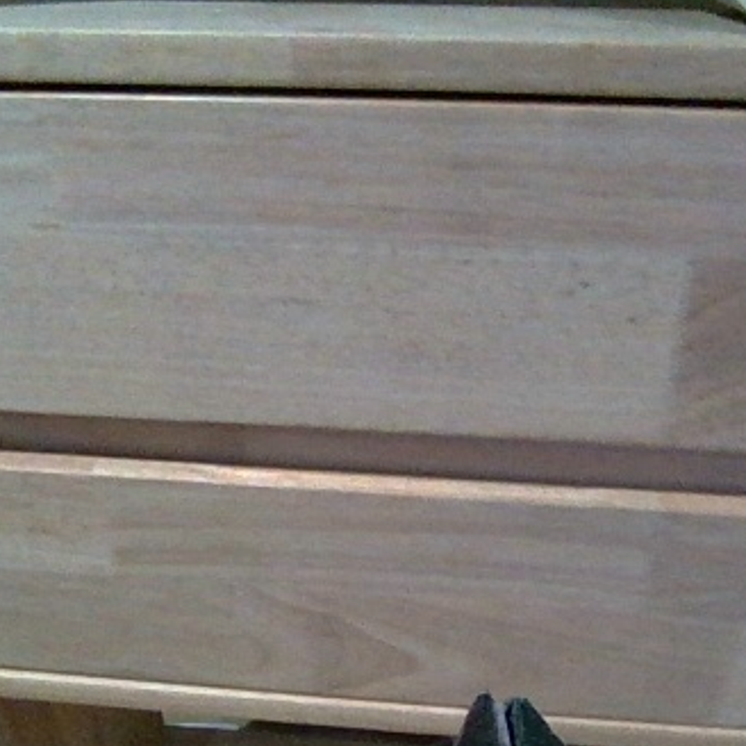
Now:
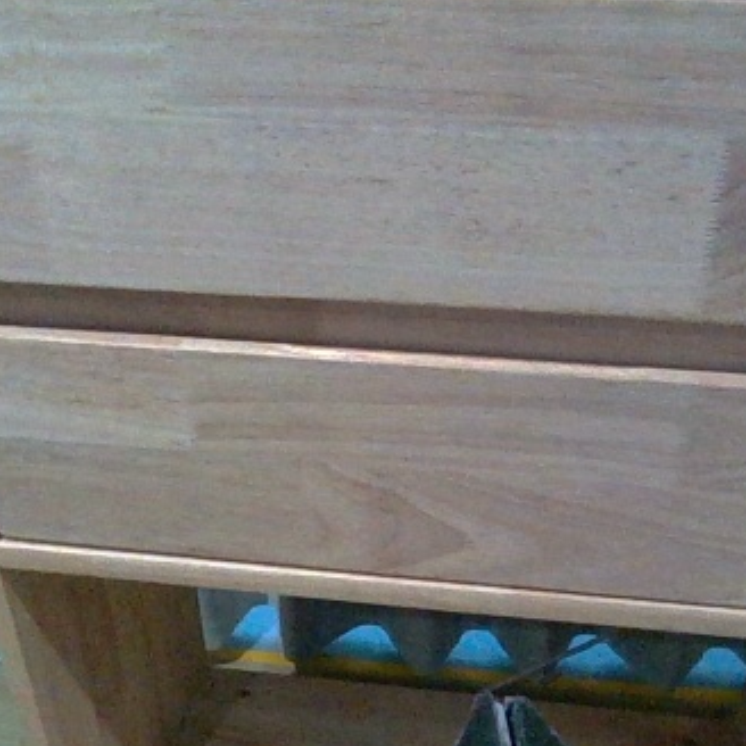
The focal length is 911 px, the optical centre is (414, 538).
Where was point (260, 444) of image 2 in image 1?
[187, 569]
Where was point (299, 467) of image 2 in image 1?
[231, 592]
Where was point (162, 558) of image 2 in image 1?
[89, 680]
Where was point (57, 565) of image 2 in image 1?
out of view
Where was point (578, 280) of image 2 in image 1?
[529, 406]
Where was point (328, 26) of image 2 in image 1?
[236, 137]
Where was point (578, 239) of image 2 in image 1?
[528, 364]
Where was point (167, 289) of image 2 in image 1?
[74, 410]
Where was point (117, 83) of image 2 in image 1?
[0, 196]
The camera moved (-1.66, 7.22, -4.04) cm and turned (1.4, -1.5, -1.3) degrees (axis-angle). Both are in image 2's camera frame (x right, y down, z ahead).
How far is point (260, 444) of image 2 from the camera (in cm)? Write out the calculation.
In image 1: (187, 569)
Lens distortion: small
Corrected for the turn = (187, 569) rotated by (-1.4, 1.5, 1.3) degrees = (211, 586)
Disparity in y = 586 - 444 = 142 px
Pixels from centre = 586 - 538 = 48 px
Depth = (focal length × move down - pixels from centre × move ahead) / disparity = (911 × 7.22 - 48 × (-4.04)) / 142 = (6577.42 - (-193.92)) / 142 = 6771.34 / 142 = 47.7 cm
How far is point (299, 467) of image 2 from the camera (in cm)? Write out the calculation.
In image 1: (231, 592)
Lens distortion: small
Corrected for the turn = (231, 592) rotated by (-1.4, 1.5, 1.3) degrees = (254, 610)
Disparity in y = 610 - 467 = 143 px
Pixels from centre = 610 - 538 = 72 px
Depth = (focal length × move down - pixels from centre × move ahead) / disparity = (911 × 7.22 - 72 × (-4.04)) / 143 = (6577.42 - (-290.88)) / 143 = 6868.3 / 143 = 48.0 cm
